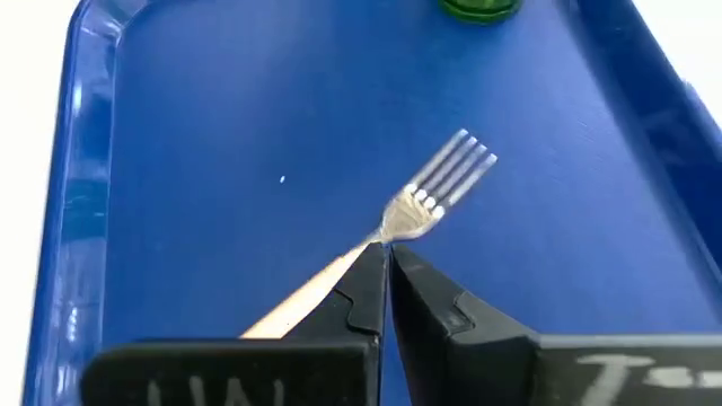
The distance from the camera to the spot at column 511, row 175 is 0.210 m.
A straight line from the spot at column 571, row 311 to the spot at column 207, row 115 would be 0.243 m long.
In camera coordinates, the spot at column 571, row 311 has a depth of 0.185 m.
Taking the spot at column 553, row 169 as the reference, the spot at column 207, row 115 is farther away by 0.032 m.
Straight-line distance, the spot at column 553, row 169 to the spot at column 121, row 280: 0.255 m.
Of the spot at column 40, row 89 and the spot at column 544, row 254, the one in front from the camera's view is the spot at column 544, row 254.
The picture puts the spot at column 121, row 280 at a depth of 0.209 m.
